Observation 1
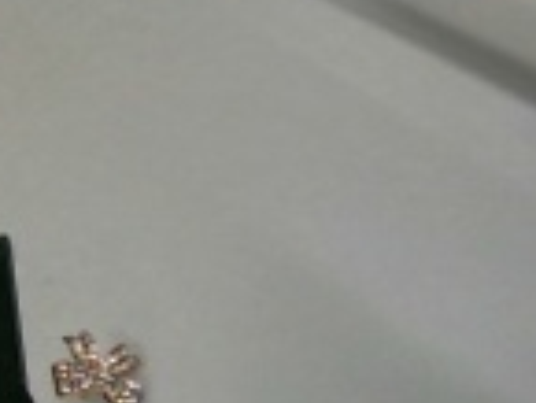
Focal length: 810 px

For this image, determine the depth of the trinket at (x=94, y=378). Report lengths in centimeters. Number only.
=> 15.2
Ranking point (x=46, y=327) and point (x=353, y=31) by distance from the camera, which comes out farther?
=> point (x=353, y=31)
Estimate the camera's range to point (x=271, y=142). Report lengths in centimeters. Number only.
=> 17.8
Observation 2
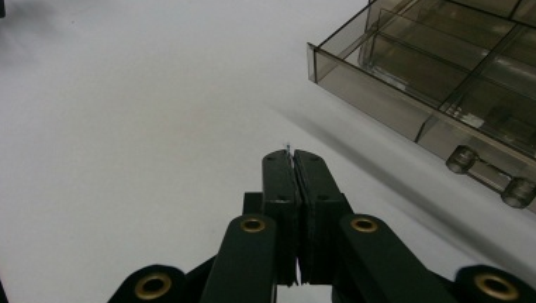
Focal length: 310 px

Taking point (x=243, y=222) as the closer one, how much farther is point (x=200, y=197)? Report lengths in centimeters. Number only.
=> 12.9
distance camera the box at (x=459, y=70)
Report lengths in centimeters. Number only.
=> 19.4
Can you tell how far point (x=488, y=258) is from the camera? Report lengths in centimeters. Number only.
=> 16.2
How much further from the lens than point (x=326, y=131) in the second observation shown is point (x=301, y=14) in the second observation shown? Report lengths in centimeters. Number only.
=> 8.7
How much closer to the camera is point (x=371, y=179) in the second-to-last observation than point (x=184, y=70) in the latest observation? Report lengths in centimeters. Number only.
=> 11.3
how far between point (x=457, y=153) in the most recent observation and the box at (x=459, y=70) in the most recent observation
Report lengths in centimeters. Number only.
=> 8.0
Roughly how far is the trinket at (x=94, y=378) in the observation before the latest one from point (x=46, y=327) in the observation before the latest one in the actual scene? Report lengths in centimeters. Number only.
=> 1.7
